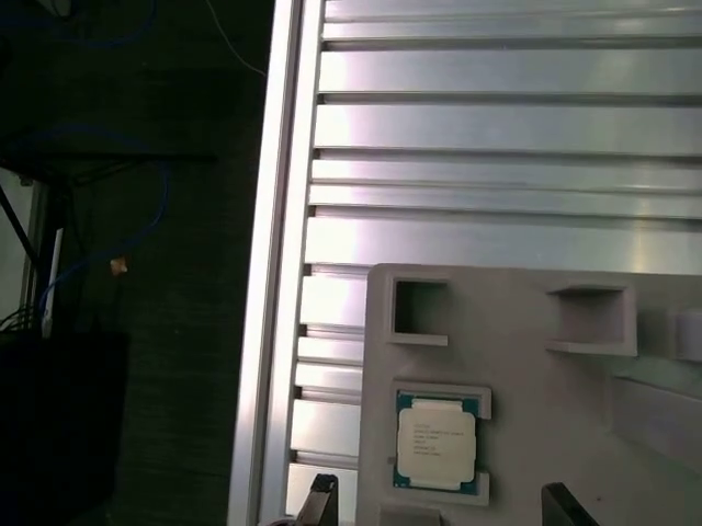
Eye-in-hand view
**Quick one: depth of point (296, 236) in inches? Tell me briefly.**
Approximately 11.2 inches.

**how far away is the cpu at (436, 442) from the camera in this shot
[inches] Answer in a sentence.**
The depth is 9.6 inches.

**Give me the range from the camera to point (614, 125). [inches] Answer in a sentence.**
I'd say 10.6 inches.

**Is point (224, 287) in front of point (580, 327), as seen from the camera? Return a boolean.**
False

